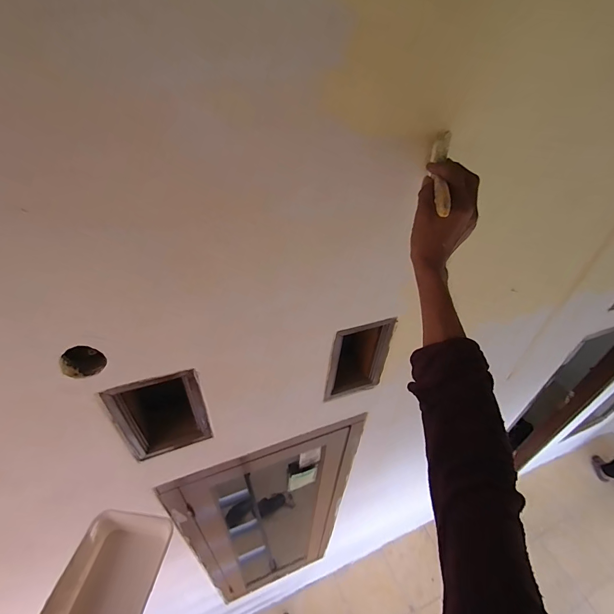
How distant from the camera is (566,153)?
839 millimetres

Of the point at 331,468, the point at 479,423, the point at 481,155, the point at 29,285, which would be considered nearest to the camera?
the point at 479,423

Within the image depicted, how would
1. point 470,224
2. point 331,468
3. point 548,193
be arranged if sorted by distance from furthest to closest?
point 331,468
point 548,193
point 470,224

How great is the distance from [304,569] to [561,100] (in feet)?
9.397

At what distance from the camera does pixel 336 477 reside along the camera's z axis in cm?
124.4

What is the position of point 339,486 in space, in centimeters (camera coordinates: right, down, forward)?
(12.9, 70.6, 127.3)

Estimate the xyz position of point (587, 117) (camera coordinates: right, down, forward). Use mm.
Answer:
(691, -468, 796)

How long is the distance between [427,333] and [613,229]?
78.3 cm

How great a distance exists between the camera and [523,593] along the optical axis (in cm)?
23.2

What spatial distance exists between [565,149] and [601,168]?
3.95 inches

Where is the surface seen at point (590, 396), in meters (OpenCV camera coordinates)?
(1.853, 0.582, 2.111)

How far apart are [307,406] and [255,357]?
260 millimetres

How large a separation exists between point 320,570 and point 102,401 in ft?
8.209

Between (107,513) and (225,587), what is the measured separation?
1690 mm

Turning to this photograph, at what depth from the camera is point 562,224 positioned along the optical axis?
85.4cm

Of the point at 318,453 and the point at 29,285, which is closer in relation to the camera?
the point at 29,285

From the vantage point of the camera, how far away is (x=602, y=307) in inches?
46.38

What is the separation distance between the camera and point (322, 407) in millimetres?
839

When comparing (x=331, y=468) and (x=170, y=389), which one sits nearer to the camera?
(x=170, y=389)

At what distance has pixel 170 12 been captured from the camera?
0.343 meters

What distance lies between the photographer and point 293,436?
0.882 m

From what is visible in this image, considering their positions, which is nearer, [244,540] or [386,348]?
[386,348]

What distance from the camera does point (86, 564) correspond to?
1.406ft
